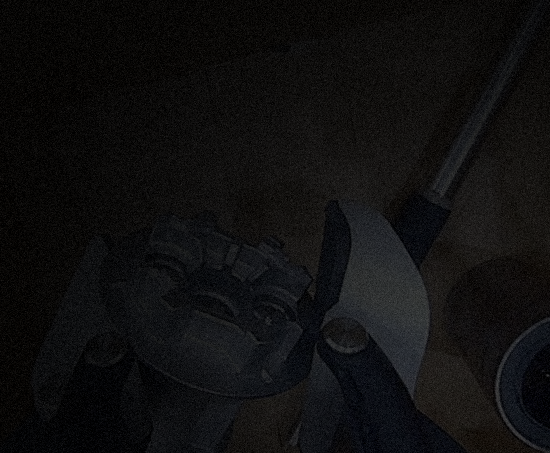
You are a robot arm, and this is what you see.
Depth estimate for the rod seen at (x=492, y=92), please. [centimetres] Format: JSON {"value_cm": 18.3}
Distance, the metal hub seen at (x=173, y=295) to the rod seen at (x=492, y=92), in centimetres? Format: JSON {"value_cm": 15.3}
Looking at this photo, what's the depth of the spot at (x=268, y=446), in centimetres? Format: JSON {"value_cm": 24.1}
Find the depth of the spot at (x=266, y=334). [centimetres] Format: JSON {"value_cm": 10.4}
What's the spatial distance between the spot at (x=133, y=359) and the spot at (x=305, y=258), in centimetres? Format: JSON {"value_cm": 13.4}
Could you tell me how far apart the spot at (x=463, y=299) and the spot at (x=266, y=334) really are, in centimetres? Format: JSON {"value_cm": 12.3}
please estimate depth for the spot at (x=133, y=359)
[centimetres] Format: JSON {"value_cm": 9.0}
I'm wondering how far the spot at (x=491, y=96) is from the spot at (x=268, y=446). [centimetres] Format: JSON {"value_cm": 20.1}
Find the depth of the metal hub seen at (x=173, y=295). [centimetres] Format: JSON {"value_cm": 10.1}
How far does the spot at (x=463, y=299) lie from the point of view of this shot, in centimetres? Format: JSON {"value_cm": 19.6}
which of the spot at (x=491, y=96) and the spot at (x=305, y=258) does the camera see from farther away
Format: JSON {"value": "spot at (x=305, y=258)"}
